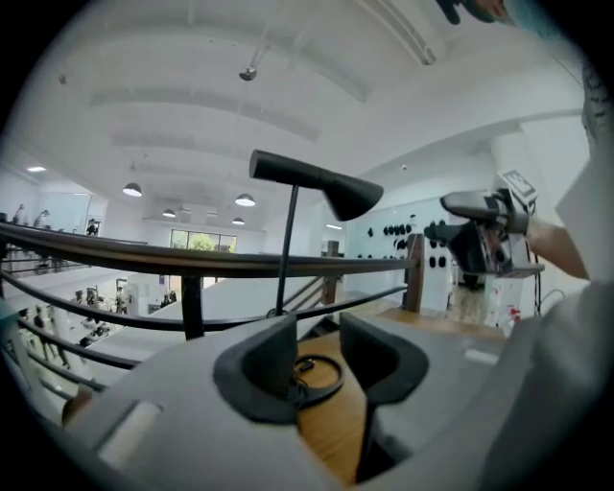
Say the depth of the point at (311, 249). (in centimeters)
~387.6cm

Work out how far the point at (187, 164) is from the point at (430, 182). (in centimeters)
~740.3cm

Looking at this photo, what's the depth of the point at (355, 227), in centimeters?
~519.7cm

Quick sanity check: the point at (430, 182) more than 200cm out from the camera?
Yes

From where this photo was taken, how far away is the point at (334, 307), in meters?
~0.760m

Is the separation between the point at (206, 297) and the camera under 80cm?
No

